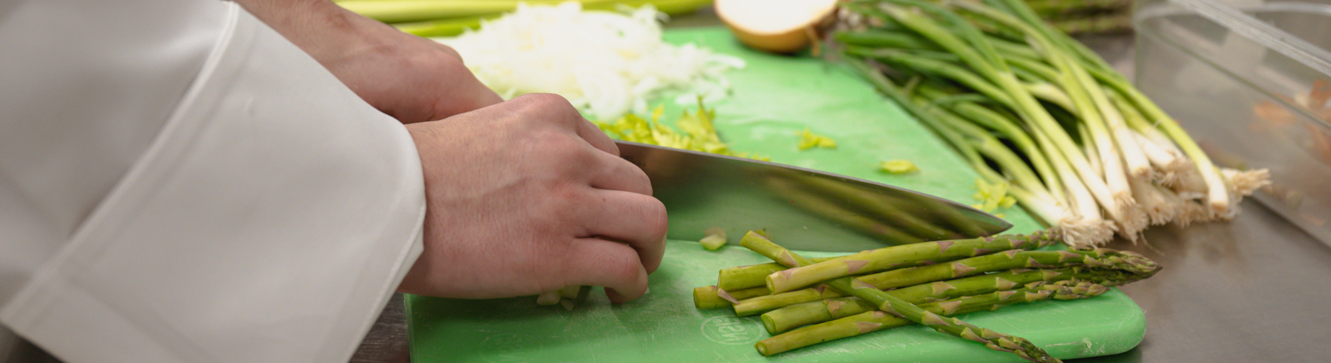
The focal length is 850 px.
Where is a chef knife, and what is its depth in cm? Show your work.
Position in the image: (796, 202)
Edge pixels: (620, 154), (1009, 226)
Size in pixels = √((1009 − 620)² + (226 − 154)²) = 396 px
True size ≈ 18.2 cm
Distance = focal length × true size / size in pixels = 850 × 18.2 / 396 = 39.1 cm
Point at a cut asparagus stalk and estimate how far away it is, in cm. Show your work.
Position in the image: (972, 269)
Edge pixels: (736, 309), (1151, 261)
Size in pixels = √((1151 − 736)² + (309 − 261)²) = 418 px
True size ≈ 17.8 cm
Distance = focal length × true size / size in pixels = 850 × 17.8 / 418 = 36.2 cm
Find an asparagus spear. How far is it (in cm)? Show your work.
Position in the image: (945, 290)
Edge pixels: (741, 302), (1153, 262)
Size in pixels = √((1153 − 741)² + (302 − 262)²) = 414 px
True size ≈ 16.9 cm
Distance = focal length × true size / size in pixels = 850 × 16.9 / 414 = 34.7 cm
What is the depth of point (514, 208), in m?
0.299
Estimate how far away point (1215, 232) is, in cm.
44.7
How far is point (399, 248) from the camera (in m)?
0.270
